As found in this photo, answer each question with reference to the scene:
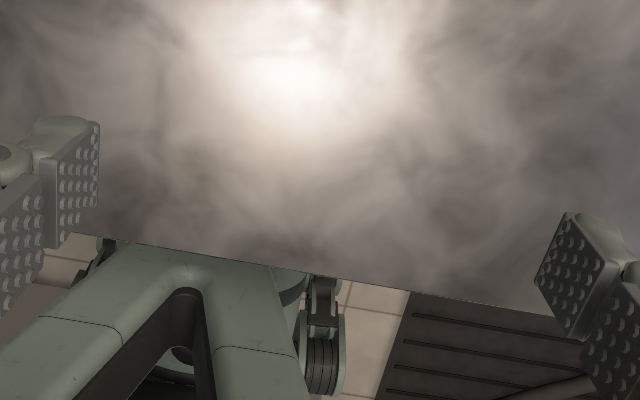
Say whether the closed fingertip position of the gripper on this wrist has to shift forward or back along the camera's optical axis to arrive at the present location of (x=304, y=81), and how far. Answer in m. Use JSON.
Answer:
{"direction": "forward", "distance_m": 0.174}

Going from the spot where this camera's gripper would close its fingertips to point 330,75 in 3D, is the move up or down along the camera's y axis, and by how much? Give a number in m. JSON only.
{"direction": "up", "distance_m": 0.070}

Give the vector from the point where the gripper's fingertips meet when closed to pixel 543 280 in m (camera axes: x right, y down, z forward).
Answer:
(0.056, 0.020, 0.003)

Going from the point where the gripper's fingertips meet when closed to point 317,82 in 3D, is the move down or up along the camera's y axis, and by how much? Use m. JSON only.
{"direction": "up", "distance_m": 0.066}

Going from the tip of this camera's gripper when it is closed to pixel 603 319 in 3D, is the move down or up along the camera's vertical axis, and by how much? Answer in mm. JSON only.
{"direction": "down", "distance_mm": 24}

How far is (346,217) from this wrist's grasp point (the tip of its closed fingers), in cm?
21.4

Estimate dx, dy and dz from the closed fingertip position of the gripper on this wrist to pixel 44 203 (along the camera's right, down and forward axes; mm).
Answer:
(-61, -1, -27)

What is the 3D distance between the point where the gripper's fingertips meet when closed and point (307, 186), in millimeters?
204

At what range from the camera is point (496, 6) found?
0.30 m

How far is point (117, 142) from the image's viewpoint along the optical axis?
0.34m

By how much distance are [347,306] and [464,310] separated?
299 mm

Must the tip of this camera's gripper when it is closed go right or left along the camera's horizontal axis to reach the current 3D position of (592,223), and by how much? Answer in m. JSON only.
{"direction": "right", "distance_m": 0.063}

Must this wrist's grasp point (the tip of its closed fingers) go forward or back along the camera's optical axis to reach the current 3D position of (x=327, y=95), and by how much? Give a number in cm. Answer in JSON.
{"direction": "forward", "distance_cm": 17.7}

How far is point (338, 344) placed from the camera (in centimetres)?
92.4

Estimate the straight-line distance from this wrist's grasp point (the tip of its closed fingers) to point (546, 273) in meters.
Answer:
0.06

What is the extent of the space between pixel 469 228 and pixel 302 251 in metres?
0.11

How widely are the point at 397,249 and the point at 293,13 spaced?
158mm

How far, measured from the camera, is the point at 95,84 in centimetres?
32.6

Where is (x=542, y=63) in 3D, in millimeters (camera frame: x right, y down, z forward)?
(120, -74, 317)

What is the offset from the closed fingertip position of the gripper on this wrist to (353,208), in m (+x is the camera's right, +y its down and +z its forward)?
(0.018, 0.004, 0.210)
